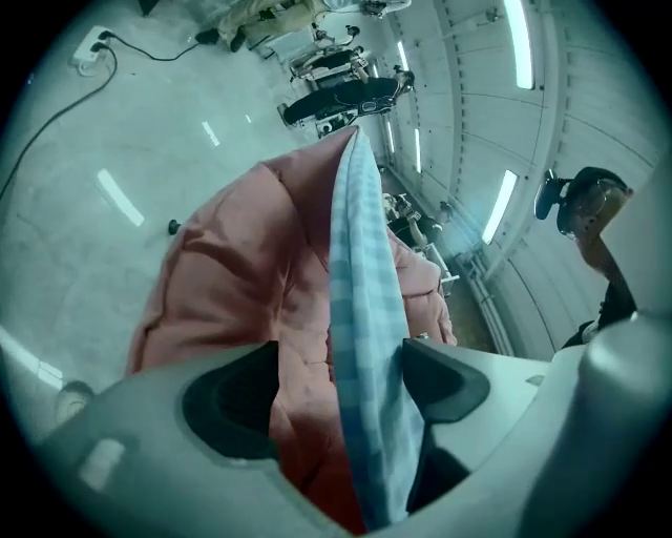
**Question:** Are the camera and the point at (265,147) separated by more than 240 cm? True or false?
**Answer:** false

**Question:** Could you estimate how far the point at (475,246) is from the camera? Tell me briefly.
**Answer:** About 255 cm.

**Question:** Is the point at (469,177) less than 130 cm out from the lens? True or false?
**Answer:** false

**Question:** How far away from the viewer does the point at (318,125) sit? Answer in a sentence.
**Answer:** It's 356 cm away.

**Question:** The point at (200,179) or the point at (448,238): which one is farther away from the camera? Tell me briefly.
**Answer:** The point at (448,238), by depth.

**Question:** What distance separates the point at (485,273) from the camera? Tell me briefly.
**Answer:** Approximately 237 cm.

